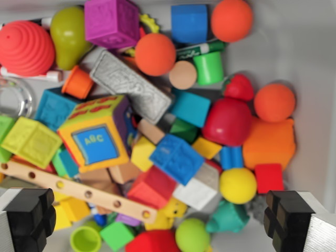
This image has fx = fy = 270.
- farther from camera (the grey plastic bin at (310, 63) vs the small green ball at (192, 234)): small green ball
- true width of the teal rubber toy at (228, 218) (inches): 2.6
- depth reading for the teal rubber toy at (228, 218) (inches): 17.9
